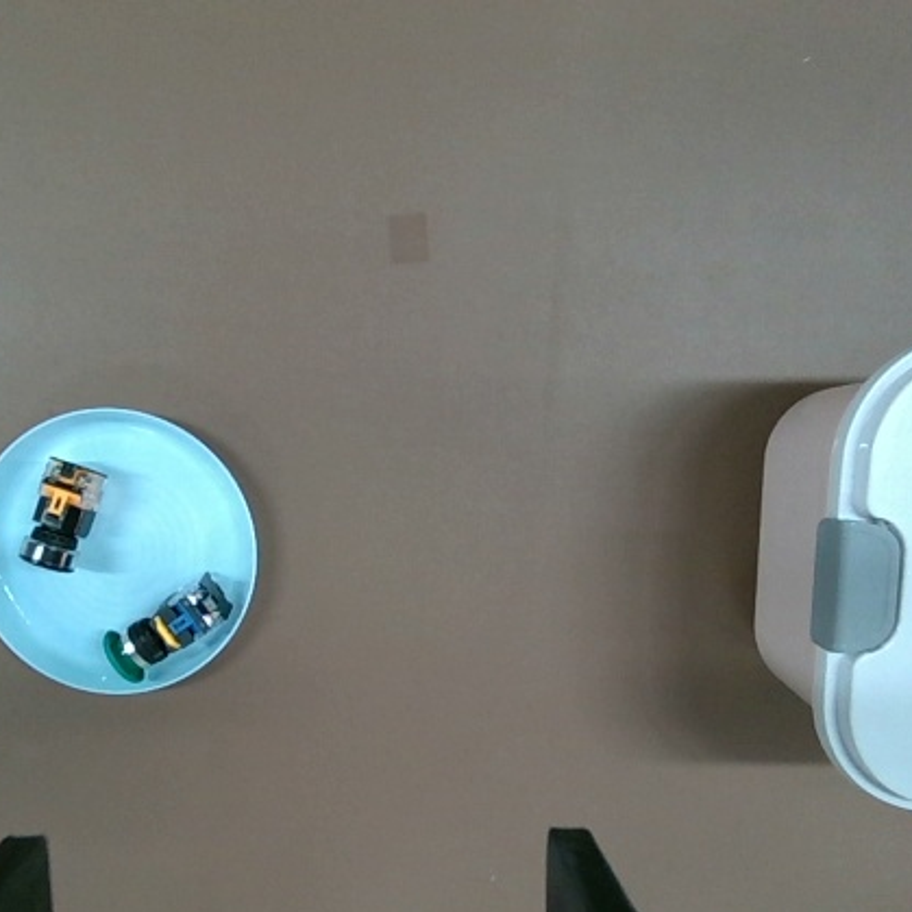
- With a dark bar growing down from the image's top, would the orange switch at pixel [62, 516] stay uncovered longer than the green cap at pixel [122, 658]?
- no
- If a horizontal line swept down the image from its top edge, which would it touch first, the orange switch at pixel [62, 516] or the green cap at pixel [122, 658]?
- the orange switch
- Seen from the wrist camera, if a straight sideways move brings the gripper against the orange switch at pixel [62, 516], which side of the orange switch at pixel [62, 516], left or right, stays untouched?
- left
